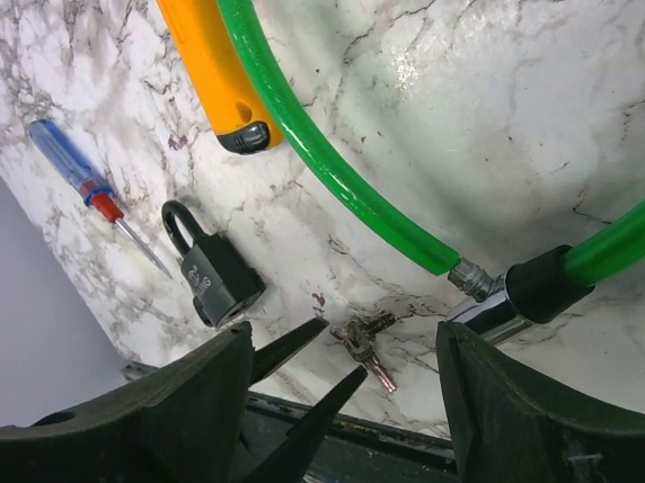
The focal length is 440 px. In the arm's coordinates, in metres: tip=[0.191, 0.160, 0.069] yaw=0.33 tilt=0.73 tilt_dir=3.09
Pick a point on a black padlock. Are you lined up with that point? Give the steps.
Black padlock: at (214, 276)
Where the gripper would land if lowered vertically: (438, 258)
Offset right in the image ≈ -0.140 m
Offset up in the image ≈ -0.057 m
Image right, in the arm's axes = (cos(yaw), sin(yaw)) = (cos(0.33), sin(0.33)) = (0.946, 0.324)
Image up, in the arm's axes = (-sin(yaw), cos(yaw)) = (-0.324, 0.946)
Move = offset right × image right + offset up × image up = -0.140 × (0.946, 0.324) + (-0.057) × (-0.324, 0.946) = (-0.114, -0.099) m
Target = tip + move = (0.191, 0.160) + (-0.114, -0.099) = (0.077, 0.061) m
Length of the move = √((-0.114)² + (-0.099)²) = 0.151 m
Lined up (within 0.02 m)? 0.151 ≥ 0.02, so no
